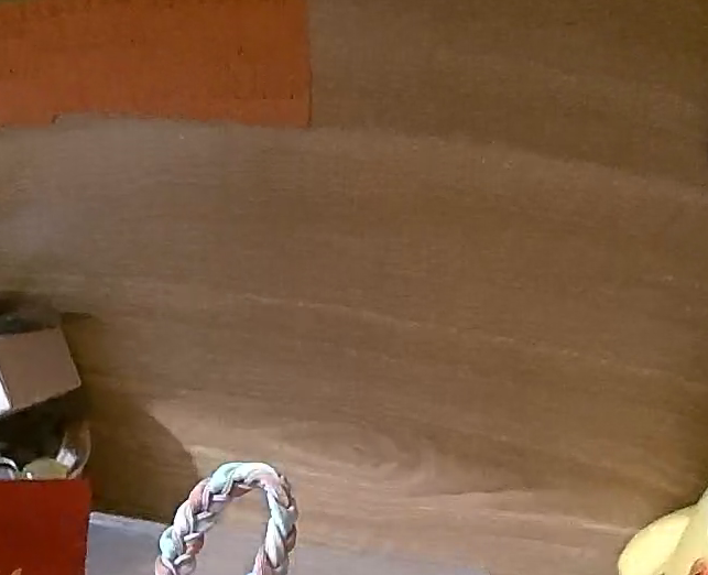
Input: If you stretched a string from the surface at <380, 131> straight to the surface at <600, 568>, how long would it be? (Unit: inches)
Output: About 9.5 inches
Input: Could you work out the distance between the surface at <164, 393> and the surface at <616, 530>? (Unit: inches)
Output: About 9.7 inches
Input: Distance of the surface at <26, 64> relative to the surface at <569, 358>? (Unit: inches)
Output: About 11.1 inches
